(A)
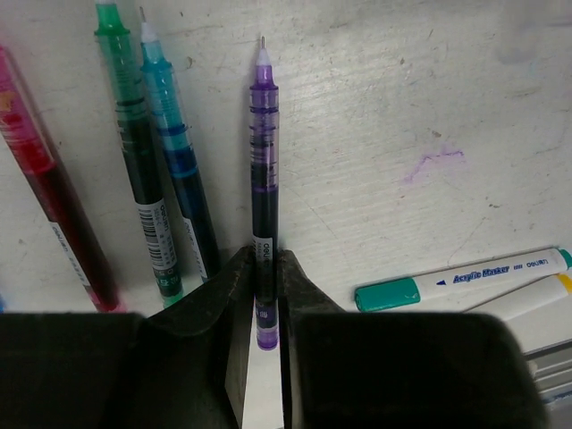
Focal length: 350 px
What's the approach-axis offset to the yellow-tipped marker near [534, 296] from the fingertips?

The remaining forward travel before the fingers are even with the yellow-tipped marker near [534, 296] is 1.4 centimeters.

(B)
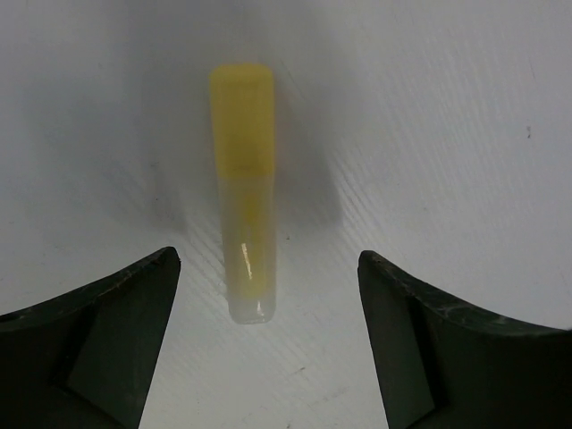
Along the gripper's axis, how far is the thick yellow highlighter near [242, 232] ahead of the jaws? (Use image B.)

The thick yellow highlighter near [242, 232] lies ahead of the gripper tips, along the gripper axis, by 1.4 centimeters.

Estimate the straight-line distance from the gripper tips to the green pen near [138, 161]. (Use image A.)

The gap from the gripper tips to the green pen near [138, 161] is around 6.6 centimeters.

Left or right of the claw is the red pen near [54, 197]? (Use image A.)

Horizontally, the red pen near [54, 197] is offset from the gripper to the left.

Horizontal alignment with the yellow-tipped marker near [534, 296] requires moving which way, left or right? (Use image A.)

The lateral correction needed for the yellow-tipped marker near [534, 296] is to the right.

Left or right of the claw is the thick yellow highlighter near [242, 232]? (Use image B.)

With respect to the fingers, the thick yellow highlighter near [242, 232] is located on the left.

